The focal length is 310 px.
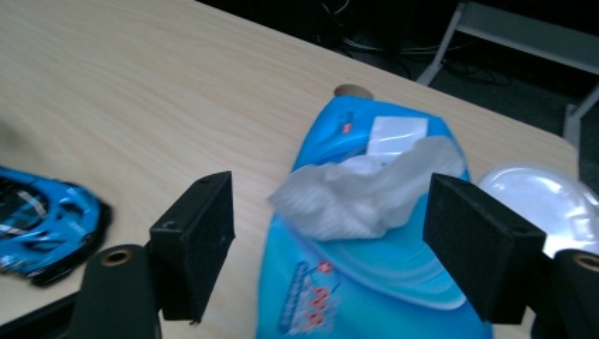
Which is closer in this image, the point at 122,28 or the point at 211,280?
the point at 211,280

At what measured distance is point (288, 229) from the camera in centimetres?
18.2

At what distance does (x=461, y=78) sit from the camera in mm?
1885

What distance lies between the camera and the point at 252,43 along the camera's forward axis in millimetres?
446

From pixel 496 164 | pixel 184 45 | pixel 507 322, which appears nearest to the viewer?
pixel 507 322

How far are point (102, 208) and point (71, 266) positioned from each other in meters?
0.050

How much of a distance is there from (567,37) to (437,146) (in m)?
2.099

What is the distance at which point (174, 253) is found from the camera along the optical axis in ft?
0.215

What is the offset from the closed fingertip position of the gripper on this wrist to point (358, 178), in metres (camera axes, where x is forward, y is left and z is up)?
(0.077, -0.028, 0.001)

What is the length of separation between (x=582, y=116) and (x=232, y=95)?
7.218ft

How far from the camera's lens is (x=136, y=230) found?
230 mm

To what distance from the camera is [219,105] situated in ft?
1.118

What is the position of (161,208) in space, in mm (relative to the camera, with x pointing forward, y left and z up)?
(245, 110, -31)

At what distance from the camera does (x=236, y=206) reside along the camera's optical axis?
9.94 inches

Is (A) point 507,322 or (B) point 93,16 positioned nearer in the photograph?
(A) point 507,322

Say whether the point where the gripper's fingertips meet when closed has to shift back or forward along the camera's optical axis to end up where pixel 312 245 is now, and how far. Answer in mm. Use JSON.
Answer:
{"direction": "forward", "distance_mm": 63}

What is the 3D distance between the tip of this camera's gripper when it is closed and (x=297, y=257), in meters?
0.071

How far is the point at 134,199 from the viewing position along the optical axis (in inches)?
9.78

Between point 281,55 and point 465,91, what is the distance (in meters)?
1.716

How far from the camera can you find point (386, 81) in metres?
0.410

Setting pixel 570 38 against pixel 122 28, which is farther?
pixel 570 38

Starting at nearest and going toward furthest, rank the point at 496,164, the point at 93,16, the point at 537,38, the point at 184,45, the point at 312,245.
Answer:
the point at 312,245 < the point at 496,164 < the point at 184,45 < the point at 93,16 < the point at 537,38

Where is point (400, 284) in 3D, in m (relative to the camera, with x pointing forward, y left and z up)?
(0.163, -0.054, -0.061)

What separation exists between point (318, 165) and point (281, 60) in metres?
0.255

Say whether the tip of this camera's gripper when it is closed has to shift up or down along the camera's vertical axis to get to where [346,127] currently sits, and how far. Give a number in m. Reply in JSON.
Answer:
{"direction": "up", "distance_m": 0.038}

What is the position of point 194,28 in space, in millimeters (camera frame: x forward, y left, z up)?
(461, 158, 212)

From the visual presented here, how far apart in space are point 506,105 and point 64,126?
6.686 ft
